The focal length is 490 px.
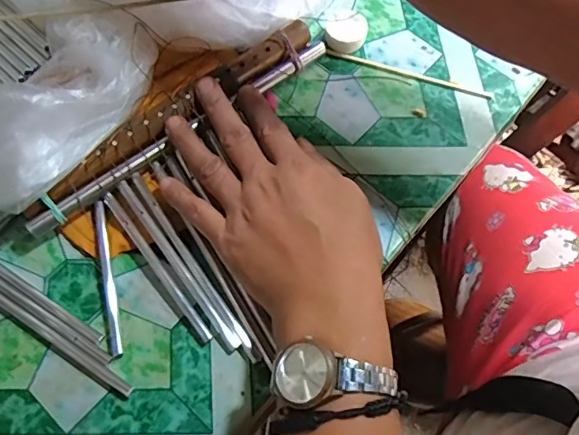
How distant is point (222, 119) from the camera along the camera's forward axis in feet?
1.028

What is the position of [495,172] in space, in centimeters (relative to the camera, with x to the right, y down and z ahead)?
(22.6, -5.0, 54.3)

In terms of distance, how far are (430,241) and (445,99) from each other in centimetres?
27.5

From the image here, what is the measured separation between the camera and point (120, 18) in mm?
324

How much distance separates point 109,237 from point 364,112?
0.637 feet

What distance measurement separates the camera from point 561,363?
1.082ft

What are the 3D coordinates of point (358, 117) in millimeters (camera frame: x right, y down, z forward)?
(49, -72, 353)

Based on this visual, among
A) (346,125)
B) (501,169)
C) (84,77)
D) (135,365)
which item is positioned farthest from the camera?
(501,169)

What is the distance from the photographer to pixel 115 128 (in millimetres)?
313

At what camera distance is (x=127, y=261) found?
12.22 inches

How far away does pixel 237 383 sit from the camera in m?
0.284

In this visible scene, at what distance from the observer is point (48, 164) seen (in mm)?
289

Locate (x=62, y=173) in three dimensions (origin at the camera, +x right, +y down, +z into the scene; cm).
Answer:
(-13.7, -2.7, 29.7)

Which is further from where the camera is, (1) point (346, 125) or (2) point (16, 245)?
(1) point (346, 125)

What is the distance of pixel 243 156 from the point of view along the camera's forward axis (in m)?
0.300

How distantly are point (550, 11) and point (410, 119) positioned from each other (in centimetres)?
14.0

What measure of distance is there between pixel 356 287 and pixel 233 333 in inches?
3.30

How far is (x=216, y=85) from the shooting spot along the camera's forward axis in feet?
1.064

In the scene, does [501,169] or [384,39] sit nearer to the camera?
[384,39]

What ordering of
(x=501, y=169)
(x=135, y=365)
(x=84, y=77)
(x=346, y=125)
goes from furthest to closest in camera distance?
1. (x=501, y=169)
2. (x=346, y=125)
3. (x=84, y=77)
4. (x=135, y=365)

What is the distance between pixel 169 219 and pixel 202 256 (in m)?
0.032

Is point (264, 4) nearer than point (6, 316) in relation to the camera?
No

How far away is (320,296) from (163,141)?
0.492 feet
